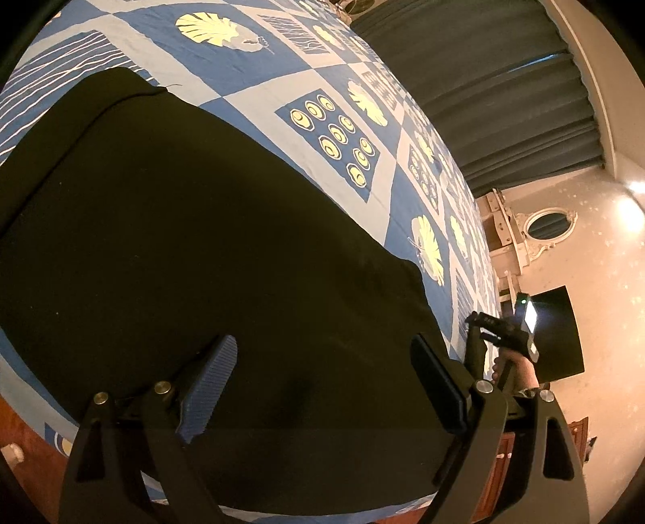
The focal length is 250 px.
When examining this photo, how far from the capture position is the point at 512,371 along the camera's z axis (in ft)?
1.036

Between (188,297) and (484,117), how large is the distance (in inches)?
125.92

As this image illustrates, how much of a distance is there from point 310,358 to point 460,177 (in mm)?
1565

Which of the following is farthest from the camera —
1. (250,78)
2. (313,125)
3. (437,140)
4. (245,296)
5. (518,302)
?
(437,140)

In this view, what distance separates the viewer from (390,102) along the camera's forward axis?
59.2 cm

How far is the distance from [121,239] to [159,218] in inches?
0.96

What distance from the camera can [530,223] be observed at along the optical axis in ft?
7.382

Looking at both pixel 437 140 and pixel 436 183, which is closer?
pixel 436 183

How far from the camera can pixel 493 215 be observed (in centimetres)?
231.5

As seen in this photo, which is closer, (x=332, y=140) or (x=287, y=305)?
(x=287, y=305)

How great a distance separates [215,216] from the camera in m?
0.130

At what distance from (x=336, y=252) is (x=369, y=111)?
390mm

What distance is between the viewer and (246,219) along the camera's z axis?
0.471 ft

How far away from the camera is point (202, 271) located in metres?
0.120

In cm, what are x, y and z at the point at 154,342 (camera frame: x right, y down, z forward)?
(-7.7, 3.3, 9.0)

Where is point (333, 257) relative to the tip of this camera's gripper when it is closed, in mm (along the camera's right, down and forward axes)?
(8, -44, 57)

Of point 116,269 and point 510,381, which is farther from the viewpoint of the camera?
point 510,381

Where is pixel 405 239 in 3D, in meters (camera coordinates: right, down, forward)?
(0.116, -0.043, 0.332)

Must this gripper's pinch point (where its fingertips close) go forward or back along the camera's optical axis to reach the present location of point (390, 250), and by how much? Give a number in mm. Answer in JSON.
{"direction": "forward", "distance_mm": 156}

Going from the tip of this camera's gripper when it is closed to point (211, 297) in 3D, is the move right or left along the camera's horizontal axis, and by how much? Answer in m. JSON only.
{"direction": "left", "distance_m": 0.058}

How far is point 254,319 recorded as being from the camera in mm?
134

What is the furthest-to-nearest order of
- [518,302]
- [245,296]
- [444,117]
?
1. [444,117]
2. [518,302]
3. [245,296]

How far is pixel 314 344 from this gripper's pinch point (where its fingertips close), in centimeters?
2.8

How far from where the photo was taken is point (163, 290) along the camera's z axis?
4.01 inches

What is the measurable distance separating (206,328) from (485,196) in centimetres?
342.8

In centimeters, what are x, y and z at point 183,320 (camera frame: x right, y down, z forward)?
(-6.8, 2.5, 10.5)

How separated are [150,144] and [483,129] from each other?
3.213 meters
